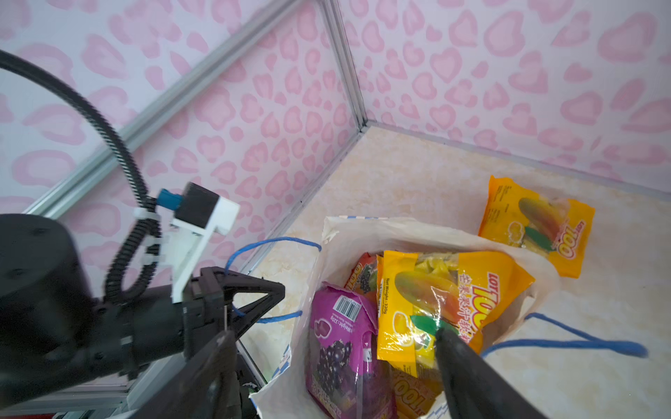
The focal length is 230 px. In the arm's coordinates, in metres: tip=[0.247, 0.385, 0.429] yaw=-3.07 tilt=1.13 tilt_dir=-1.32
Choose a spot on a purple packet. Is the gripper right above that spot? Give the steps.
Purple packet: at (348, 381)
Spot straight below the gripper: (415, 381)
Error right in the image ≈ -0.062 m
Error up in the image ≈ -0.005 m
Image right, in the arm's axes = (cos(yaw), sin(yaw)) = (cos(-3.07), sin(-3.07)) = (-0.997, -0.072)
Image up, in the arm's axes = (-sin(yaw), cos(yaw)) = (0.072, -0.997)
Move = error right · image right + error up · image up = -0.062 · (-0.997, -0.072) + (-0.005) · (0.072, -0.997) = (0.061, 0.009) m
New position = tip + move = (0.247, 0.385) + (0.061, 0.009) = (0.308, 0.394) m
Distance to move = √(0.061² + 0.009²) = 0.062 m
Lined up (within 0.02 m)? 0.062 ≥ 0.02, so no
